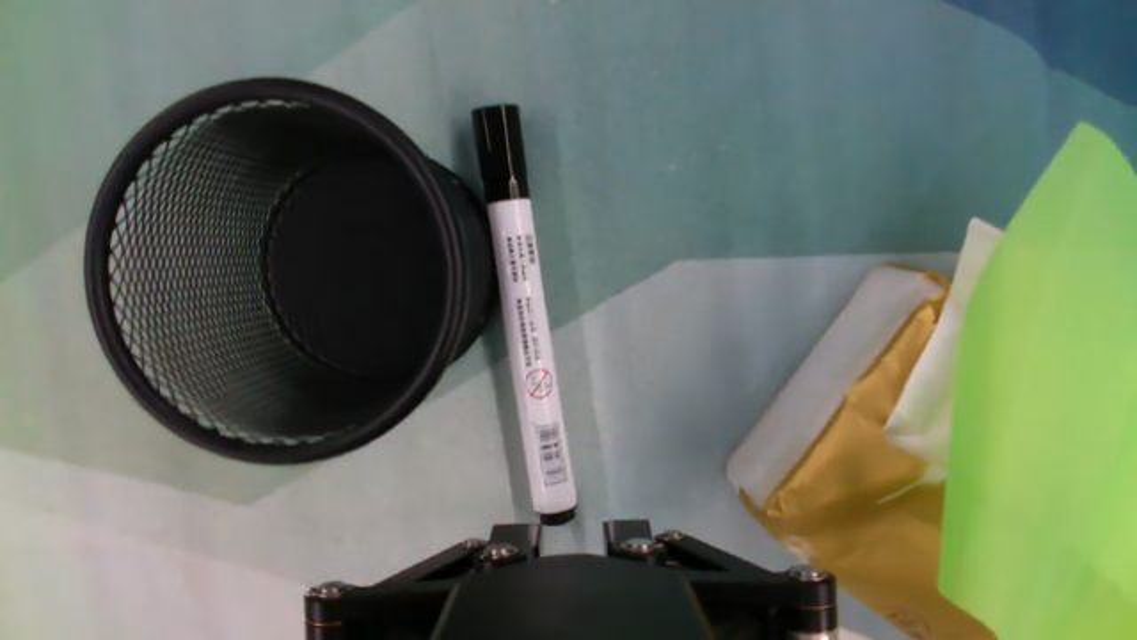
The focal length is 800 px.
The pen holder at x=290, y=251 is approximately 88 mm in width.
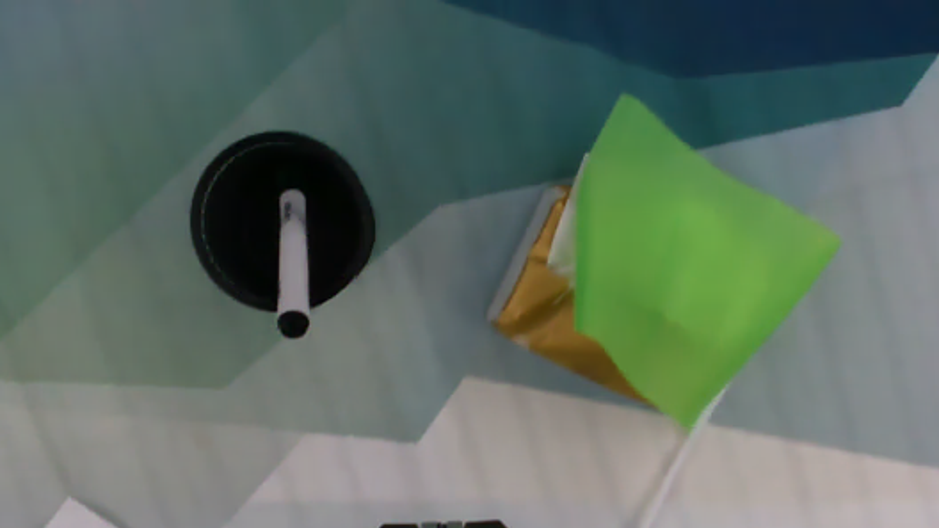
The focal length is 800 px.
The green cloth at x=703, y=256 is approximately 133 mm in width.
